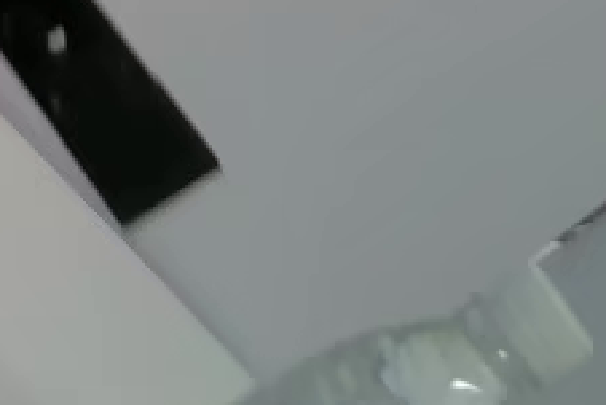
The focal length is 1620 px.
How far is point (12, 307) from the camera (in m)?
0.632
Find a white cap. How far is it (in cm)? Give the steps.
Location: (534, 317)
Opposite edges: (507, 279), (570, 369)
Apparent span = √((570 - 507)² + (369 - 279)²) = 110 px
True span ≈ 2.9 cm
Distance = focal length · true span / apparent span = 1620 · 2.9 / 110 = 42.7 cm
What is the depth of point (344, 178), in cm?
88.3
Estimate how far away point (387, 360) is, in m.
0.423
